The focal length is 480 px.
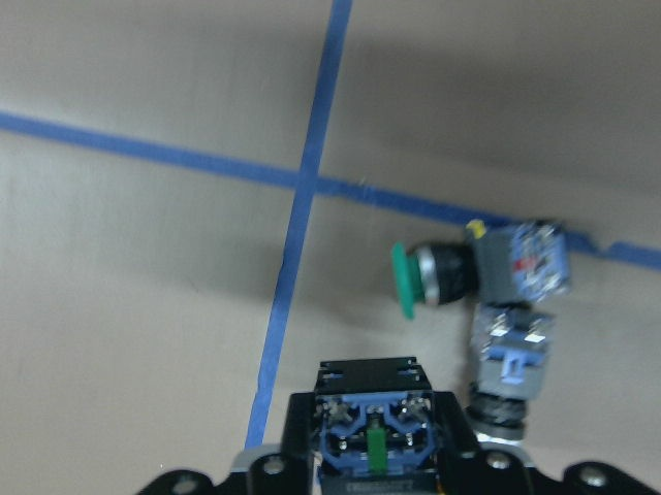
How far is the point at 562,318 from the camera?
0.275m

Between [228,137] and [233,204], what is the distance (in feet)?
0.131

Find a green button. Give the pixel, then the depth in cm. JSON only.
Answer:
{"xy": [378, 446], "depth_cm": 12.3}

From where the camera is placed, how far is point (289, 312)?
29.4cm

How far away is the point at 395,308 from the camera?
285 millimetres

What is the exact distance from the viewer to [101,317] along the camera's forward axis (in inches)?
12.14

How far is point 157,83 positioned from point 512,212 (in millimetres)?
222

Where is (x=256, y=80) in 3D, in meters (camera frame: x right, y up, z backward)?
(-0.045, 0.099, -0.280)

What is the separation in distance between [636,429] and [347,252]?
0.650ft

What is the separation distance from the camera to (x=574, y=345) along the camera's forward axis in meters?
0.276

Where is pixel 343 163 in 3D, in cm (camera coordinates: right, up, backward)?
(0.6, 5.0, -27.8)

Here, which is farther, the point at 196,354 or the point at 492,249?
the point at 196,354

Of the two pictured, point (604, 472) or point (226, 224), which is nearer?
point (604, 472)

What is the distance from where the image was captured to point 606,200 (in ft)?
0.855

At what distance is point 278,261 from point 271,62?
11.7cm

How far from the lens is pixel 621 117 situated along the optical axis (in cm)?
24.8

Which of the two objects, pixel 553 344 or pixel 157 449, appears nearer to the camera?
pixel 553 344

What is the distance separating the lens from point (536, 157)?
26.0 cm
